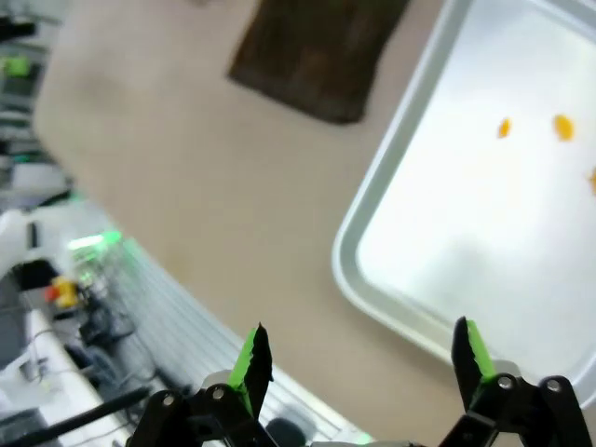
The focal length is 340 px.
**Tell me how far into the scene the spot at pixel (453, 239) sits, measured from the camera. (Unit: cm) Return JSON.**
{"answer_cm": 26.6}

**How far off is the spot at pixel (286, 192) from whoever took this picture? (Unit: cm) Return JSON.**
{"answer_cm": 33.1}

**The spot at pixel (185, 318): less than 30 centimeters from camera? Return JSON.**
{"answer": false}

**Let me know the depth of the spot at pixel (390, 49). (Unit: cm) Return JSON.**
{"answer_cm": 27.1}

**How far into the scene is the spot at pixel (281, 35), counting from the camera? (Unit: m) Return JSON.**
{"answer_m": 0.304}

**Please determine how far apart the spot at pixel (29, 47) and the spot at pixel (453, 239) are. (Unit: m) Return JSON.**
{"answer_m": 2.522}

